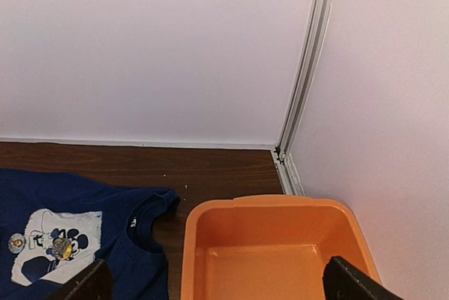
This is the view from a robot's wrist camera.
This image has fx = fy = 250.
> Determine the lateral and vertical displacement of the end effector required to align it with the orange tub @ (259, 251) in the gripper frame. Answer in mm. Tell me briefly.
The gripper should go 80 mm right and 267 mm down.
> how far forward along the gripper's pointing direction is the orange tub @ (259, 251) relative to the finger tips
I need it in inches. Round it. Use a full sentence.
In the pointing direction, the distance still to close between the jaws and the orange tub @ (259, 251) is 10 in.
